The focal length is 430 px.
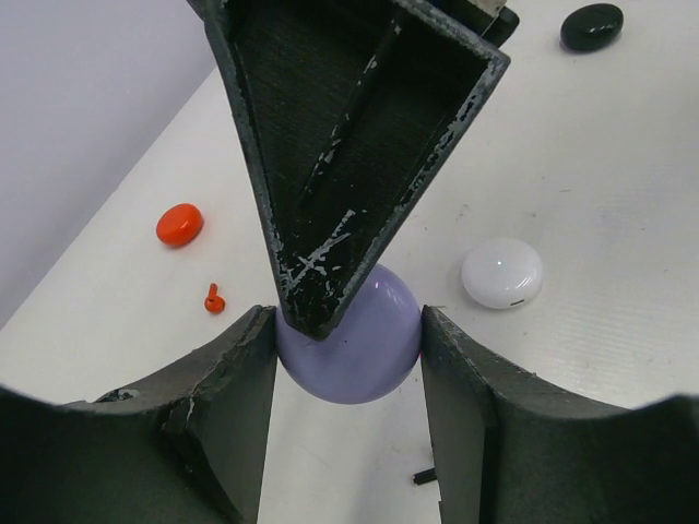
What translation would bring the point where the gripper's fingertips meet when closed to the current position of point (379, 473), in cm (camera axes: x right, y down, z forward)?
(1.7, 10.1, 9.5)

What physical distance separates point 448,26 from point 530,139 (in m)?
0.295

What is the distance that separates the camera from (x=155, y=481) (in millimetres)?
62

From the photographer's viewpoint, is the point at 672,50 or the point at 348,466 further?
the point at 672,50

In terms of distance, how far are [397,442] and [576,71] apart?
0.345 metres

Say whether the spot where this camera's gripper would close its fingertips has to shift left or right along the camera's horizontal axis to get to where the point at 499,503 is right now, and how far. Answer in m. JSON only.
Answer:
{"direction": "right", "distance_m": 0.025}

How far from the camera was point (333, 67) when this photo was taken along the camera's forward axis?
0.096 meters

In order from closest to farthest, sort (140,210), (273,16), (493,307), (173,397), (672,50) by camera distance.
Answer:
(173,397) → (273,16) → (493,307) → (672,50) → (140,210)

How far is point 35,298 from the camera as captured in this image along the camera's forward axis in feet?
1.584

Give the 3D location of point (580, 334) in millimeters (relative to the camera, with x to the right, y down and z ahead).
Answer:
(134, 40, 247)

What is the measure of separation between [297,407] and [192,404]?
226 mm

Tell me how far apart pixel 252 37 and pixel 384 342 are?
0.294ft

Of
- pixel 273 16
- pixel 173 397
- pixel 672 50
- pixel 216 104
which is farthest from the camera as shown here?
pixel 216 104

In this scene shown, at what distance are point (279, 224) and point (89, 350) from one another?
0.379 metres

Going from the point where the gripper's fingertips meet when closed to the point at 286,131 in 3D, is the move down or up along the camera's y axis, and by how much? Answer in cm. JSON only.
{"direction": "up", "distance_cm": 5.0}

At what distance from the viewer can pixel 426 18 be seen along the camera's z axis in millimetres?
86

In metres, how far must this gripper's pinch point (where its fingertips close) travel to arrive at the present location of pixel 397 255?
0.185

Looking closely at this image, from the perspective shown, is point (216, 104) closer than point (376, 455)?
No

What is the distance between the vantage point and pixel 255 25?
0.094 metres

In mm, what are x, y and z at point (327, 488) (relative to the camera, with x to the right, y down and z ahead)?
(-13, 131, 250)

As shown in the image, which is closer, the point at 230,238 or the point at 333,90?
the point at 333,90

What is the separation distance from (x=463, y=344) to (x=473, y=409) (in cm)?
2.6

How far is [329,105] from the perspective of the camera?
0.324 feet

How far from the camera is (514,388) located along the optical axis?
80 millimetres

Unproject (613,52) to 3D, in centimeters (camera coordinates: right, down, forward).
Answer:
(22.9, -18.5, 36.8)

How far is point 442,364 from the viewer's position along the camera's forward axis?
0.113 m

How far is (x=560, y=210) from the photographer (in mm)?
299
